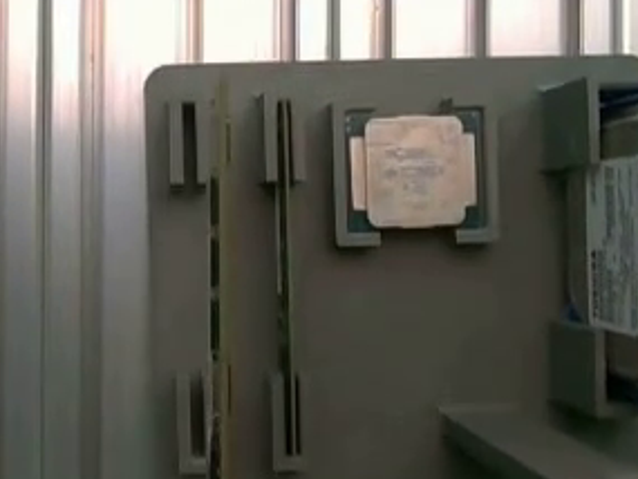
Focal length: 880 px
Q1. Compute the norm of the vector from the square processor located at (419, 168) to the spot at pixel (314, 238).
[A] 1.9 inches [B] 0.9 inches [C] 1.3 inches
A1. [A] 1.9 inches

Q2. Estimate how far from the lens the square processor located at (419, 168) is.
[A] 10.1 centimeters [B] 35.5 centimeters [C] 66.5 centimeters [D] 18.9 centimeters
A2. [B] 35.5 centimeters

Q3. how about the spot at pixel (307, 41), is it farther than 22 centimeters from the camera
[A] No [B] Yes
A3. [B] Yes

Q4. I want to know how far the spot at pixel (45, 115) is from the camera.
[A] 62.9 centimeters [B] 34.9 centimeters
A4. [B] 34.9 centimeters

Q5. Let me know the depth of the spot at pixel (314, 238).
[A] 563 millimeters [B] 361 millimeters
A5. [B] 361 millimeters

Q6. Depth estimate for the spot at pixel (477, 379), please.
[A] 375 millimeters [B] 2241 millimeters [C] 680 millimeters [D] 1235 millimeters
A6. [A] 375 millimeters

